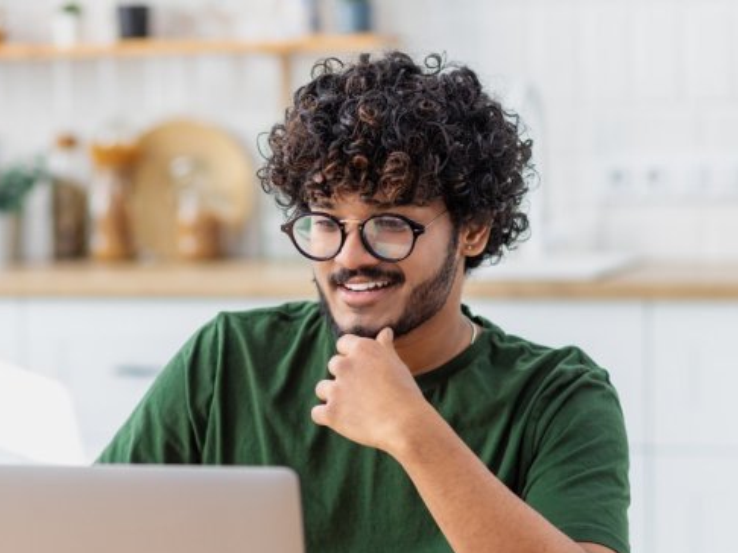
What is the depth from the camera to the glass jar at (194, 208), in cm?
401.6
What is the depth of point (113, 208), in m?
4.047
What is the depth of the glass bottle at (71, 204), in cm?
413.7
